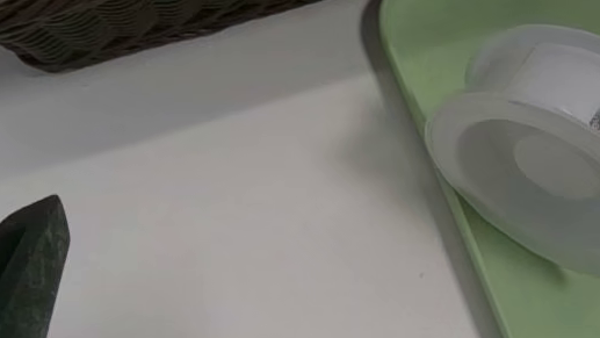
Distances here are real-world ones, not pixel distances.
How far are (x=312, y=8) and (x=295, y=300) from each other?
0.509ft

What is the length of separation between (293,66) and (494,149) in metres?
0.121

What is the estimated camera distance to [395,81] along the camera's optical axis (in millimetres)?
377

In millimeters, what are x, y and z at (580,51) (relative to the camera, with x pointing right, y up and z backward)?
(95, 39, -259)

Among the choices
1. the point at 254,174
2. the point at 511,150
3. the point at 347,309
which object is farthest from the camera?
the point at 254,174

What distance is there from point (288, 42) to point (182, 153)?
8.0 cm

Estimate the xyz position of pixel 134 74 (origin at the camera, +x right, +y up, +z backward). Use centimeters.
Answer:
(-8.3, 4.7, -38.1)

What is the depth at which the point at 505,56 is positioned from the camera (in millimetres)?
277

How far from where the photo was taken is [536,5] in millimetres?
392

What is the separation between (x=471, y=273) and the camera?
1.095 feet

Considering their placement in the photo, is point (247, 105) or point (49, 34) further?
point (247, 105)

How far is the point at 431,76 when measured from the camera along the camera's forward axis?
37.5 cm

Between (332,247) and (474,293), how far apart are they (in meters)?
0.066

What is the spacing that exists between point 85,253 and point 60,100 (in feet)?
0.272

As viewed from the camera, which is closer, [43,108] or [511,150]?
[511,150]

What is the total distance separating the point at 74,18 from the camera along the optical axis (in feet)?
1.043

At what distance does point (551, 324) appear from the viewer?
1.052ft

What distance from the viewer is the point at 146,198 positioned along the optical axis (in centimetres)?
35.2

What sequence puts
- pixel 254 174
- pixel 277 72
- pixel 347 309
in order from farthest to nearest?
1. pixel 277 72
2. pixel 254 174
3. pixel 347 309

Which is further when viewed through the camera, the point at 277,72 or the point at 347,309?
the point at 277,72

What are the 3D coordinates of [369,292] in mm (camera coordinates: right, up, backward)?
(31, -55, -331)

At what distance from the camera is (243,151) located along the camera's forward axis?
36.1cm

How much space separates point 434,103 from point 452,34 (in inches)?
1.62
